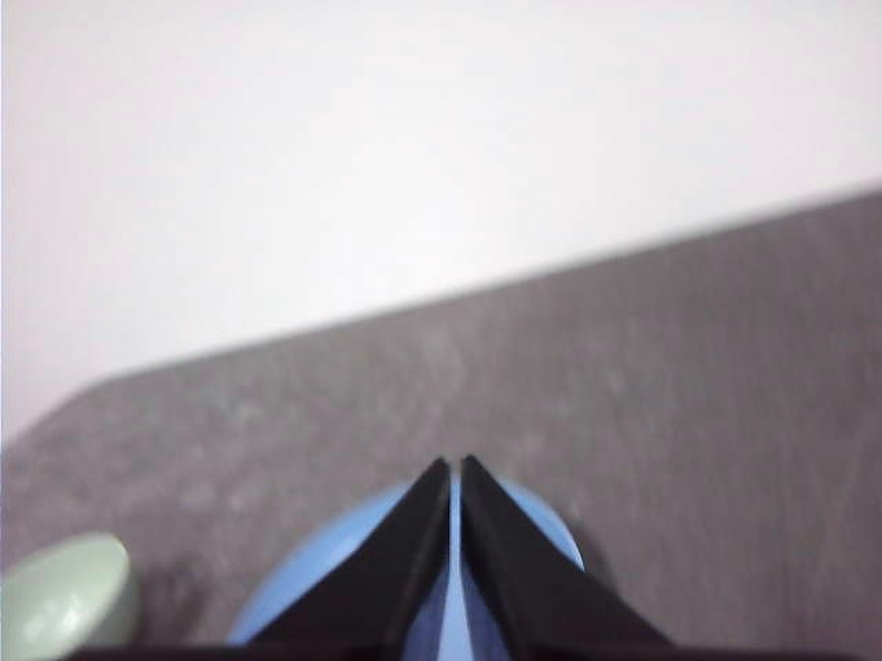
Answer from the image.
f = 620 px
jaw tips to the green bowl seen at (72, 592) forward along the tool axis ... 23.7 centimetres.
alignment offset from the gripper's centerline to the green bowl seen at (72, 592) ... 26.7 centimetres to the left / 25.9 centimetres down.
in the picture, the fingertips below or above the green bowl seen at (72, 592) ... Above.
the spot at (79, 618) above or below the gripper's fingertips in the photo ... Below.
